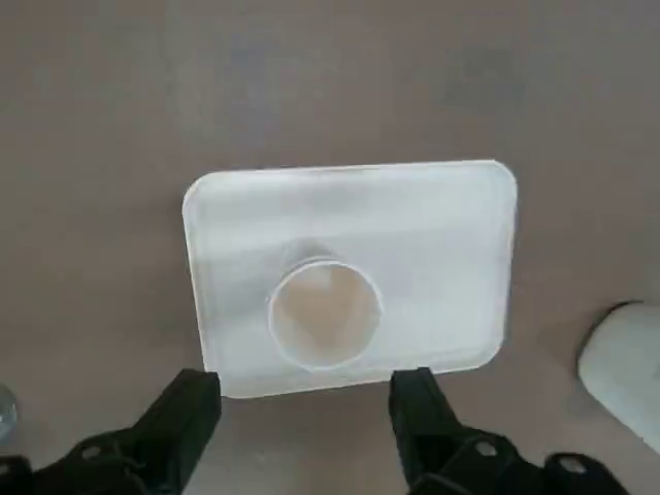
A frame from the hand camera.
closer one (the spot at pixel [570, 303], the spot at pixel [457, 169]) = The spot at pixel [457, 169].
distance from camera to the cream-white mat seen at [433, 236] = 38.4 cm.
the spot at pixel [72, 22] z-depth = 29.6 cm.
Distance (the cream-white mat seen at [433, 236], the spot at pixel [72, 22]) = 34.3 cm.
